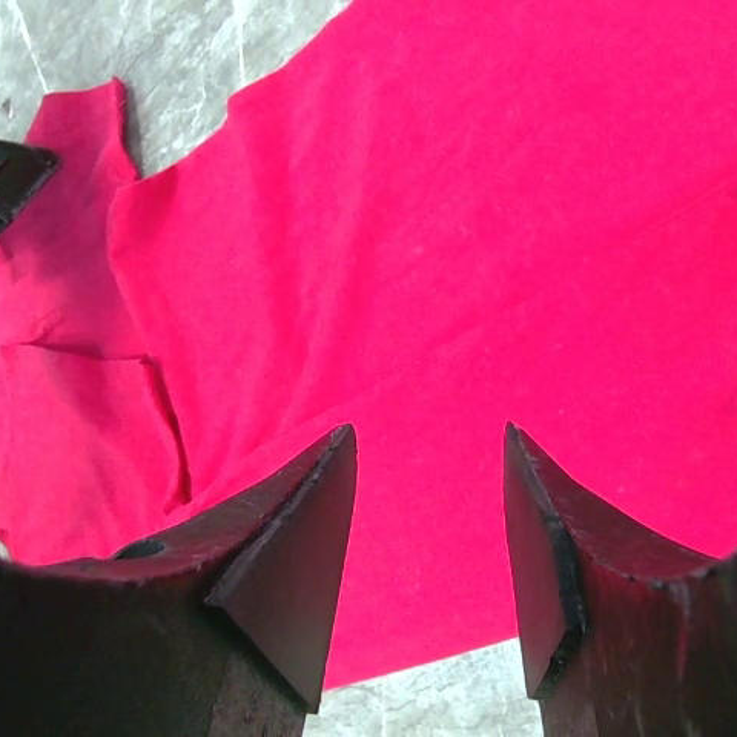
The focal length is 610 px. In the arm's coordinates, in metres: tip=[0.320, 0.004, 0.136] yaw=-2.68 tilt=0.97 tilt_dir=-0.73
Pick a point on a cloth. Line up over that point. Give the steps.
Cloth: at (614, 229)
Where the gripper would land: (576, 409)
Offset right in the picture ~ 0.016 m
Offset up in the picture ~ 0.075 m
Picture right, in the arm's axes = (cos(yaw), sin(yaw)) = (cos(-2.68), sin(-2.68)) = (-0.895, -0.445)
Picture up, in the arm's axes = (-sin(yaw), cos(yaw)) = (0.445, -0.895)
Move = offset right * picture right + offset up * picture up = 0.016 * (-0.895, -0.445) + 0.075 * (0.445, -0.895) = (0.019, -0.074) m
New position = tip + move = (0.320, 0.004) + (0.019, -0.074) = (0.339, -0.070) m
Length of the move = sqrt(0.019**2 + (-0.074)**2) = 0.076 m
Lined up already (within 0.02 m)? 0.076 >= 0.02, so no
